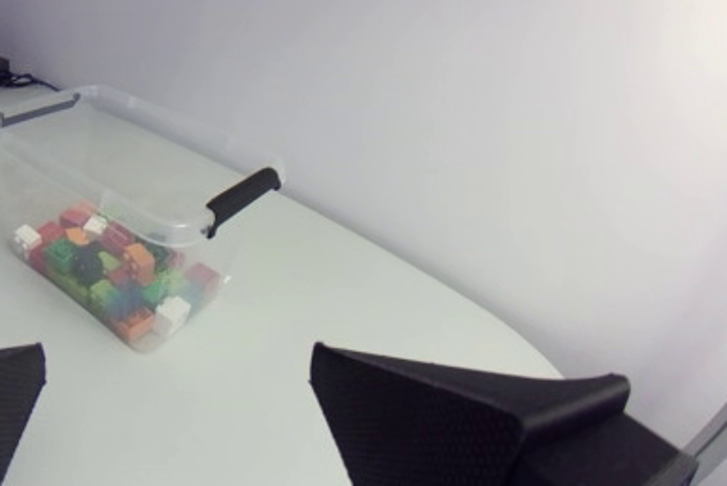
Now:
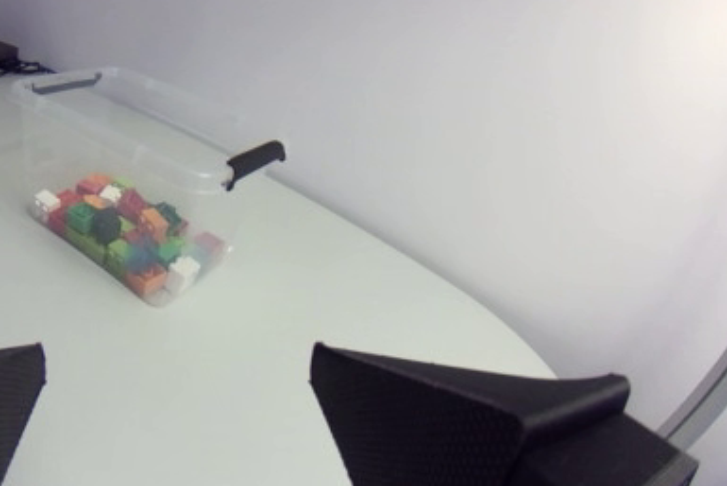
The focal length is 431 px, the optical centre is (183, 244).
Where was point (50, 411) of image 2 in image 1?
[29, 474]
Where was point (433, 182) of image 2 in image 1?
[447, 191]
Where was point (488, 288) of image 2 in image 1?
[506, 302]
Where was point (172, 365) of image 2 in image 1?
[160, 419]
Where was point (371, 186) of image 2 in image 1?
[380, 196]
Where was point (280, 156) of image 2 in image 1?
[274, 184]
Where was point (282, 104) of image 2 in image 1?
[282, 111]
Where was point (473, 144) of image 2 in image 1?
[489, 149]
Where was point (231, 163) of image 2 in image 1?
[211, 206]
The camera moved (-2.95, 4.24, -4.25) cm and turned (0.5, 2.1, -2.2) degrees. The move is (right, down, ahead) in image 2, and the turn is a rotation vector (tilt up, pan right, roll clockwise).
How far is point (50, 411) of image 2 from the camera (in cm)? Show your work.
In image 1: (29, 474)
Lens distortion: too large to triangulate
Depth by eye ≈ 33.3 cm
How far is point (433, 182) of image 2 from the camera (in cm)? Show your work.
In image 1: (447, 191)
Lens distortion: too large to triangulate
Depth by eye ≈ 62.4 cm
